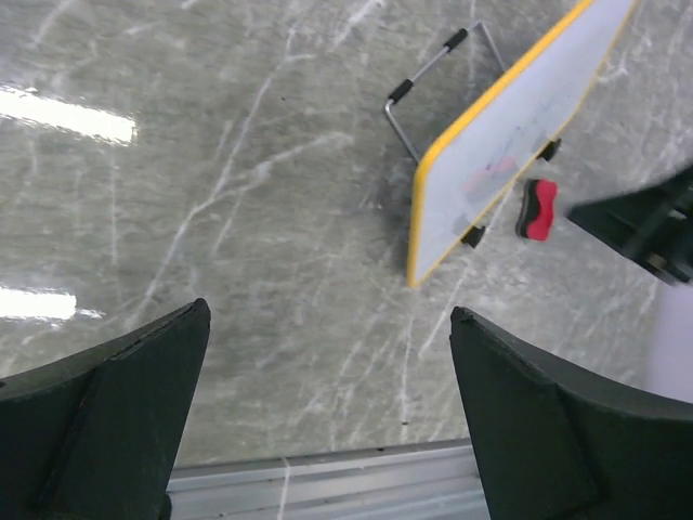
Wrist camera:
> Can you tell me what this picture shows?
A whiteboard with a yellow frame and a metal stand sits on a shiny grey marble-patterned surface beside a small red and black object, with dark gripper fingers at the edges of the view.
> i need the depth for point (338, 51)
14.7 inches
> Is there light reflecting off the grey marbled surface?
Yes, on the left side.
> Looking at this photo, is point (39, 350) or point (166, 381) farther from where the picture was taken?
Point (39, 350)
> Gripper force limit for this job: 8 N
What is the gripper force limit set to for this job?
8 N
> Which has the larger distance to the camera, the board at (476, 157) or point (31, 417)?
The board at (476, 157)
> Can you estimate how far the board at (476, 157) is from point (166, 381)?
10.3 inches
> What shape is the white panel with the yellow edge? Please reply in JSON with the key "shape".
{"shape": "rectangular"}
